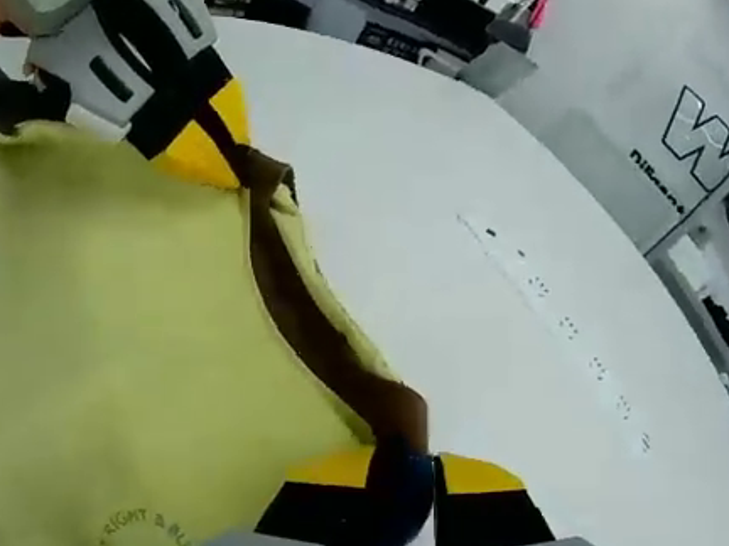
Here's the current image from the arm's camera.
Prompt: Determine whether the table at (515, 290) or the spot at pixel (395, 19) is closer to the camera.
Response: the table at (515, 290)

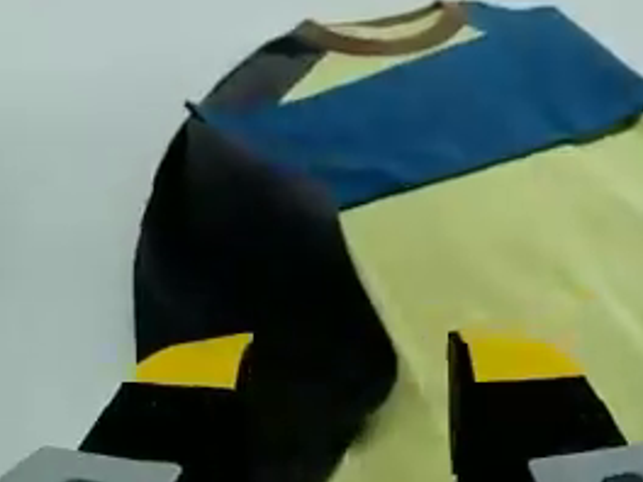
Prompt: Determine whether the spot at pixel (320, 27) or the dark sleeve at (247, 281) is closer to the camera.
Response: the dark sleeve at (247, 281)

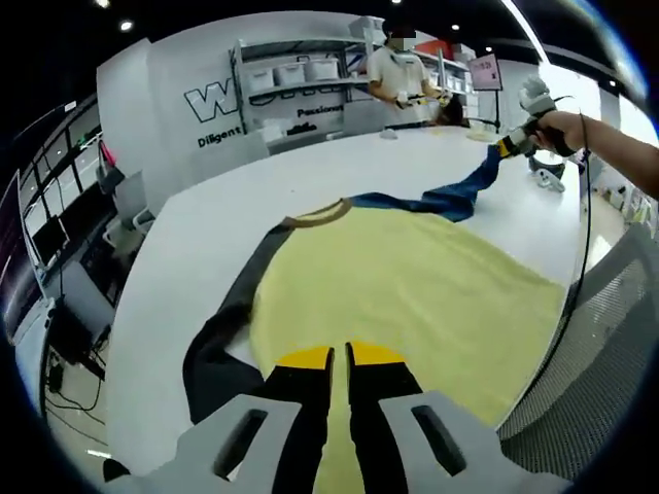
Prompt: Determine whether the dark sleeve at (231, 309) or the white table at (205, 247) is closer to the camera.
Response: the dark sleeve

